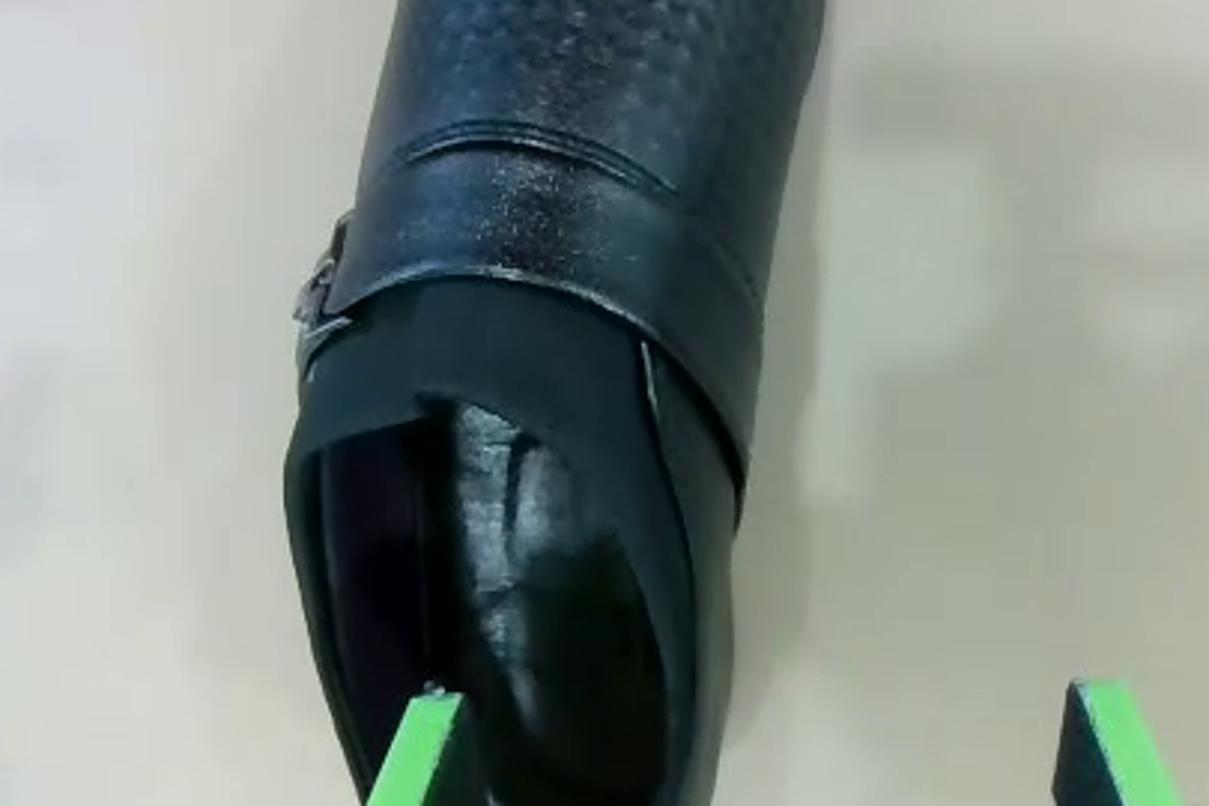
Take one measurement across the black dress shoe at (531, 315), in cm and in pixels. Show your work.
Physical size: about 7.4 cm
Edge pixels: (312, 285), (758, 348)
Apparent size = sqrt((758 - 312)^2 + (348 - 285)^2) = 450 px
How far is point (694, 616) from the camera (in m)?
0.155
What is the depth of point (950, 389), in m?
0.227
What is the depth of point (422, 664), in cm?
16.9
